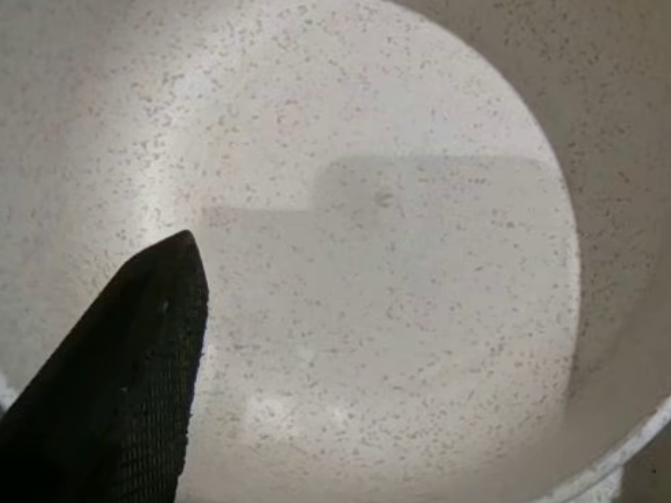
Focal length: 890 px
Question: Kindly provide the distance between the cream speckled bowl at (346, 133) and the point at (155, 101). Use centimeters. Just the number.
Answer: 4.0

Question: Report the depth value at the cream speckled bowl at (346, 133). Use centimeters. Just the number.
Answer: 19.8

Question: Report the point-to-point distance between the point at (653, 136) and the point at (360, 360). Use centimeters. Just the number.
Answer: 7.3

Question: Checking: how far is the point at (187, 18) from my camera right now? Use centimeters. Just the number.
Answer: 19.7

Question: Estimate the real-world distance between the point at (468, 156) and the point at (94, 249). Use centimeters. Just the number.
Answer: 7.8

